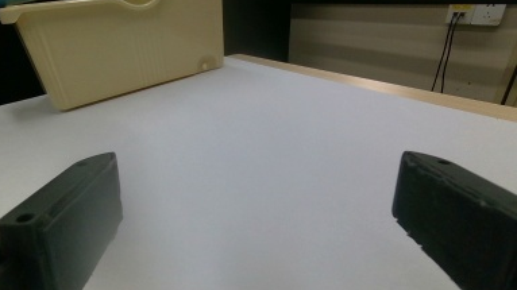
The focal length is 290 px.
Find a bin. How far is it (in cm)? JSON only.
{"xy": [120, 39], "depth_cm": 46.6}
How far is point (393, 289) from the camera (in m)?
0.170
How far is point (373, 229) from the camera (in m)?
0.209
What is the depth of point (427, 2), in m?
1.238
